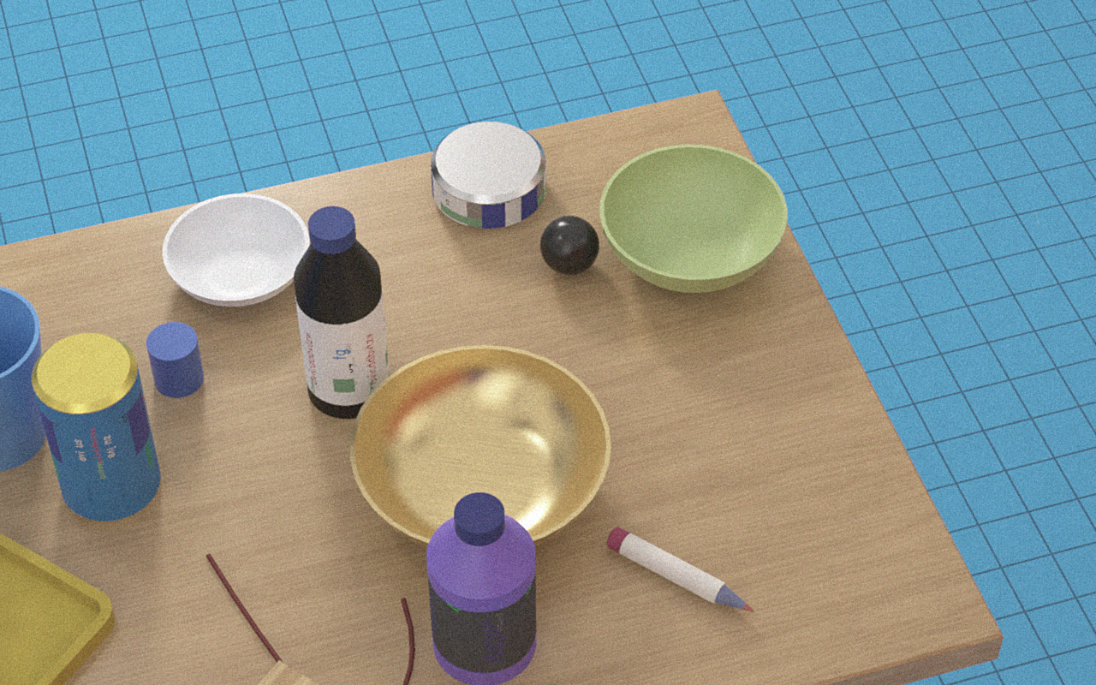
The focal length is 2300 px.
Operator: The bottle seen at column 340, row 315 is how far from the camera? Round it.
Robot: About 149 cm.
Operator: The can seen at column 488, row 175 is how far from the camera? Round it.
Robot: About 168 cm.
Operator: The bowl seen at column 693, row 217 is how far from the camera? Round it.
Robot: About 169 cm.
